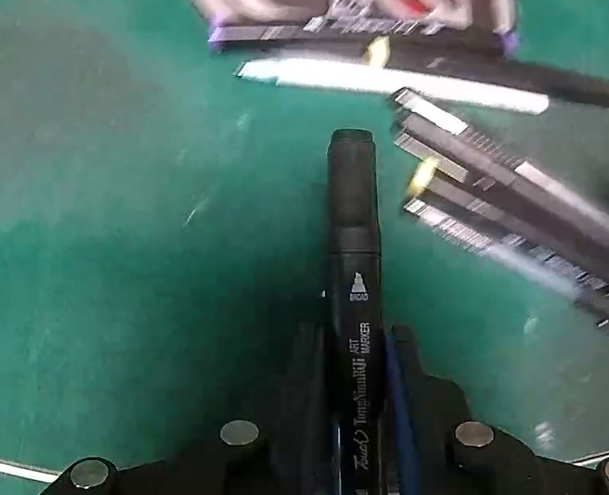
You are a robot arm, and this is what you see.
[INFO] black art marker pixel: (355, 266)
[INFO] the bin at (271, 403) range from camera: Not found.
[INFO] pixel of the green table: (38, 138)
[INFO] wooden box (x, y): Wooden box not found.
[INFO] sensor-to-pixel (459, 235) distance: 0.183 m.
[INFO] pixel (567, 76) depth estimate: 0.213 m.
